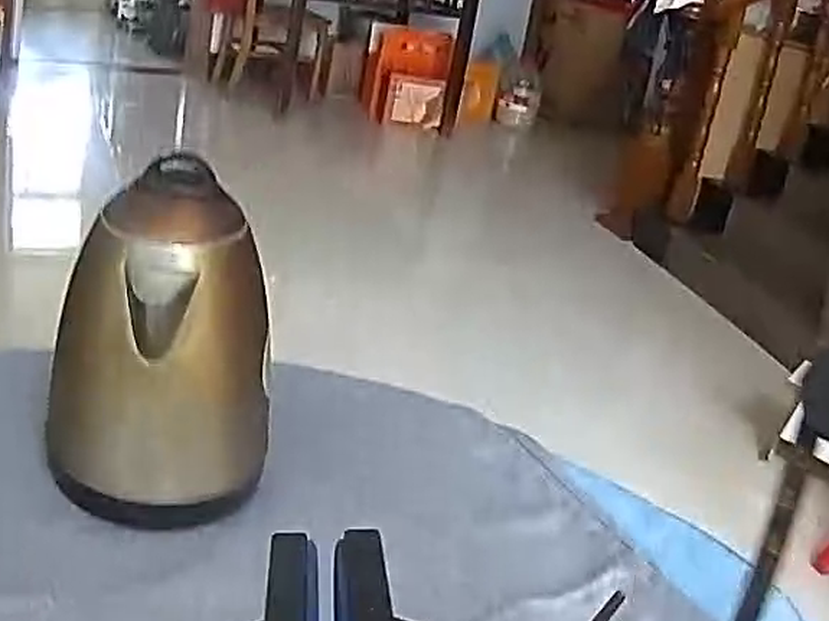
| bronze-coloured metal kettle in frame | yes |
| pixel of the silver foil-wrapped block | no silver foil-wrapped block visible |
